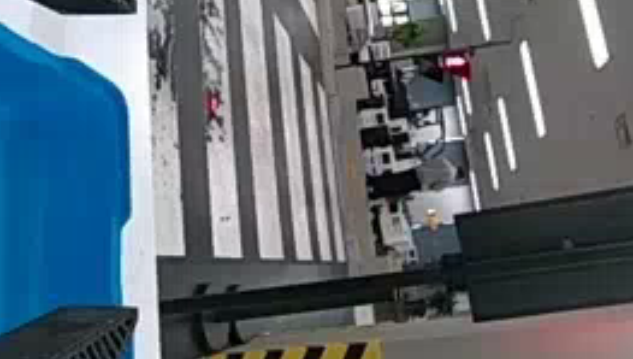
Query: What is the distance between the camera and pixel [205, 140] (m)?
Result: 2.7
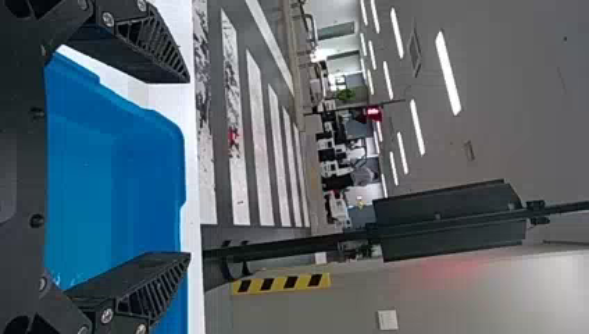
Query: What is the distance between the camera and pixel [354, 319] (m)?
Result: 2.1
